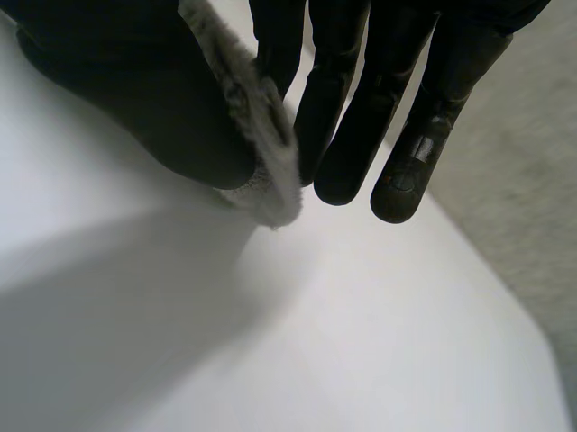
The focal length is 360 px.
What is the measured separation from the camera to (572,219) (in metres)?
0.572

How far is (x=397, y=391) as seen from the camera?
251mm

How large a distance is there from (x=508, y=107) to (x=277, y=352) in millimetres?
590

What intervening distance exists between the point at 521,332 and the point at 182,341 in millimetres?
578

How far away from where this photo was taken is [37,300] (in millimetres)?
139

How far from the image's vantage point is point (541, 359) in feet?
1.764

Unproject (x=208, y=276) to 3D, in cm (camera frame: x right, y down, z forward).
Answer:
(-4.3, 3.6, 19.9)

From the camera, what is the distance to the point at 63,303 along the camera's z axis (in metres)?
0.144

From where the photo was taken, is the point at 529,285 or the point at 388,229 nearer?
the point at 388,229

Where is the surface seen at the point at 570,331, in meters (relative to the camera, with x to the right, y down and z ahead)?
(0.494, 0.206, 0.610)

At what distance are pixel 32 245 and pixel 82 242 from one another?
0.019 m

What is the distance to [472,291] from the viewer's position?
0.505 m

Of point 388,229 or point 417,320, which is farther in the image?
point 388,229

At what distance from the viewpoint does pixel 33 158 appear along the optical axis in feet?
0.566

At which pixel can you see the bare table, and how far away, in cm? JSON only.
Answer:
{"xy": [361, 342], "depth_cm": 25.6}

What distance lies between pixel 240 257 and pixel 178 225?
44mm

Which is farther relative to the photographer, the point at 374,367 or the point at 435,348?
the point at 435,348

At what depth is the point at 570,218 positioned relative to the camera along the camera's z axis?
22.58 inches

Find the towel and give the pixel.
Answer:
(262, 145)
